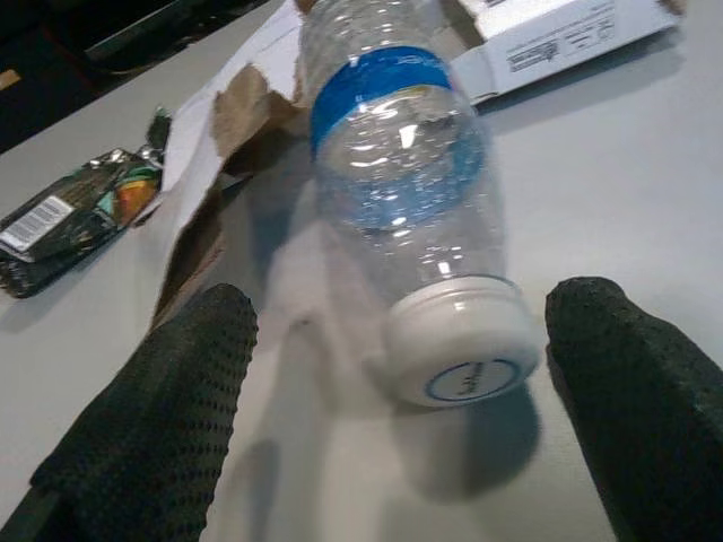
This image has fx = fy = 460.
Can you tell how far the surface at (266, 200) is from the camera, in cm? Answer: ~19.5 centimetres
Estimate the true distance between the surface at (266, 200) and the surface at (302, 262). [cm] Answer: ~4.9 centimetres
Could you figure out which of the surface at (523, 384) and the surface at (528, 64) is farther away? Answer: the surface at (528, 64)
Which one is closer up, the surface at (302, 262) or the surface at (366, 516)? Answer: the surface at (366, 516)
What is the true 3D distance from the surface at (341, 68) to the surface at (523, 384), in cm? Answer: ~10.1 centimetres
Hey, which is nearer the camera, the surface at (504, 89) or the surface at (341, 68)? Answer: the surface at (341, 68)
